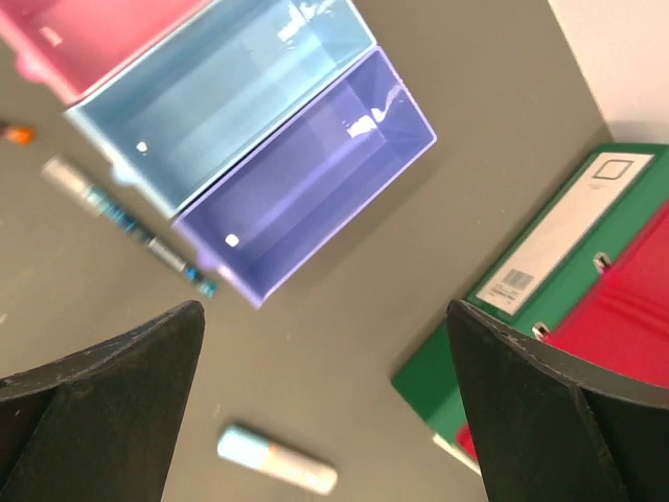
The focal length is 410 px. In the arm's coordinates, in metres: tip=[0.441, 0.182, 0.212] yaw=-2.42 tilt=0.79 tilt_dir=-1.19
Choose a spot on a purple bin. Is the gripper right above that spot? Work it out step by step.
Purple bin: pixel (261, 222)
Where the gripper would land: (249, 247)
Gap right in the picture ≈ 0.010 m
Gap up in the picture ≈ 0.020 m
Picture right, in the arm's axes = (cos(yaw), sin(yaw)) = (cos(-2.42), sin(-2.42)) = (-0.751, -0.661)
Picture up, in the arm's axes = (-sin(yaw), cos(yaw)) = (0.661, -0.751)
Move = gap right × picture right + gap up × picture up = 0.010 × (-0.751, -0.661) + 0.020 × (0.661, -0.751) = (0.006, -0.022) m
Target = tip + move = (0.441, 0.182) + (0.006, -0.022) = (0.447, 0.160) m
Distance to move = √(0.006² + (-0.022)²) = 0.023 m
Lined up (within 0.02 m)? 0.023 ≥ 0.02, so no
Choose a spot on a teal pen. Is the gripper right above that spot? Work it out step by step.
Teal pen: pixel (59, 172)
Where the gripper would land: (249, 247)
Gap right in the picture ≈ -0.128 m
Gap up in the picture ≈ 0.056 m
Picture right, in the arm's axes = (cos(yaw), sin(yaw)) = (cos(-2.42), sin(-2.42)) = (-0.751, -0.661)
Picture up, in the arm's axes = (-sin(yaw), cos(yaw)) = (0.661, -0.751)
Move = gap right × picture right + gap up × picture up = -0.128 × (-0.751, -0.661) + 0.056 × (0.661, -0.751) = (0.133, 0.043) m
Target = tip + move = (0.441, 0.182) + (0.133, 0.043) = (0.574, 0.225) m
Distance to move = √(0.133² + 0.043²) = 0.140 m
Lined up (within 0.02 m)? 0.140 ≥ 0.02, so no
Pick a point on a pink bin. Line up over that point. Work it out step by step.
Pink bin: pixel (73, 44)
Where the gripper would land: (249, 247)
Gap right in the picture ≈ -0.113 m
Gap up in the picture ≈ 0.138 m
Picture right, in the arm's axes = (cos(yaw), sin(yaw)) = (cos(-2.42), sin(-2.42)) = (-0.751, -0.661)
Picture up, in the arm's axes = (-sin(yaw), cos(yaw)) = (0.661, -0.751)
Move = gap right × picture right + gap up × picture up = -0.113 × (-0.751, -0.661) + 0.138 × (0.661, -0.751) = (0.176, -0.029) m
Target = tip + move = (0.441, 0.182) + (0.176, -0.029) = (0.617, 0.153) m
Distance to move = √(0.176² + (-0.029)²) = 0.178 m
Lined up before moving (within 0.02 m)? 0.178 ≥ 0.02, so no
